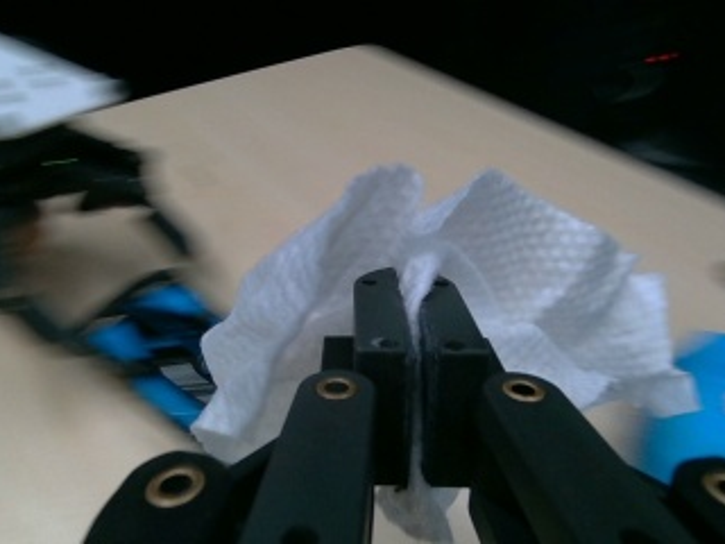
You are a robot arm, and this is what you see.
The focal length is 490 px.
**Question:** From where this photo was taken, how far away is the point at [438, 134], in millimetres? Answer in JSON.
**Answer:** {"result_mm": 514}

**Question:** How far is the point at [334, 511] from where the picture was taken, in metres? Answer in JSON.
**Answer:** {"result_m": 0.049}

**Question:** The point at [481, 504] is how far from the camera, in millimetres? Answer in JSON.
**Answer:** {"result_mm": 69}

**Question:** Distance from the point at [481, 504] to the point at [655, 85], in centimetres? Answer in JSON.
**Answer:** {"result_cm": 181.0}

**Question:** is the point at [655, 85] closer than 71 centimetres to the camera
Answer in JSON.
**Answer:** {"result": false}

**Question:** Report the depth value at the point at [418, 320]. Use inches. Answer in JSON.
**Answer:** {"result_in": 3.5}

